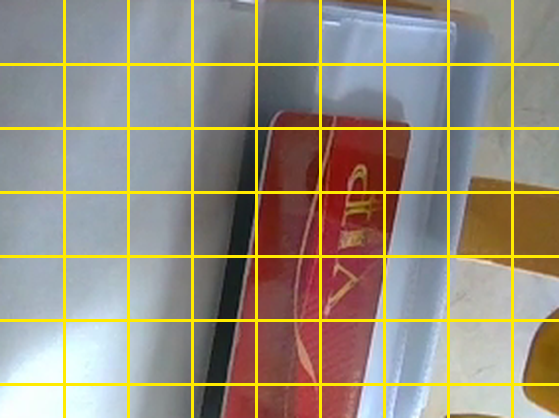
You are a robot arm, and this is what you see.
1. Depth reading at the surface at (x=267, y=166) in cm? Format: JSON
{"estimate_cm": 12}
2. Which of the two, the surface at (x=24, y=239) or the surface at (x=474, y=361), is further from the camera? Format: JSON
{"estimate": "surface at (x=474, y=361)"}
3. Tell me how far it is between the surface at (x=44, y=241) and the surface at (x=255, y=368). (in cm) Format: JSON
{"estimate_cm": 5}
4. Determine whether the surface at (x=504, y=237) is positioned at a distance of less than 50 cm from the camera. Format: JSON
{"estimate": true}
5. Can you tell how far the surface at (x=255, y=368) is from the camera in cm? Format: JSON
{"estimate_cm": 13}
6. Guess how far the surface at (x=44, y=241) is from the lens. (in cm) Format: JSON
{"estimate_cm": 9}
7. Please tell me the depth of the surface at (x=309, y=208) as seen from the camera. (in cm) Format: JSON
{"estimate_cm": 13}
